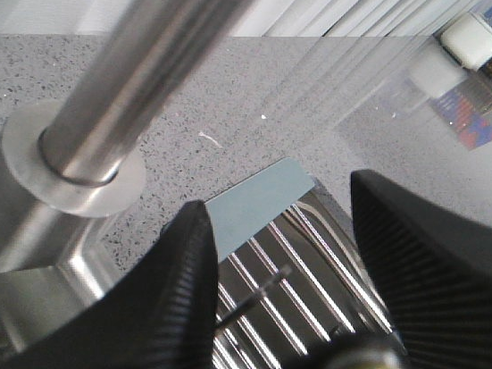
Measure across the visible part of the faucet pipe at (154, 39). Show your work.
Actual span ≈ 2.2 cm
Opposite edges: (123, 14), (192, 69)
Apparent span = √((192 − 123)² + (69 − 14)²) = 88 px
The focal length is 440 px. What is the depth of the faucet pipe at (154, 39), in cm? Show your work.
Distance = focal length × actual span / apparent span = 440 × 2.2 / 88 = 11.0 cm
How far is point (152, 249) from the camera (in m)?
0.10
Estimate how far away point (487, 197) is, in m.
0.71
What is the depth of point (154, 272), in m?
0.09
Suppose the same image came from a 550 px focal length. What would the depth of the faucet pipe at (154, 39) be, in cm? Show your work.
Distance = focal length × actual span / apparent span = 550 × 2.2 / 88 = 13.8 cm
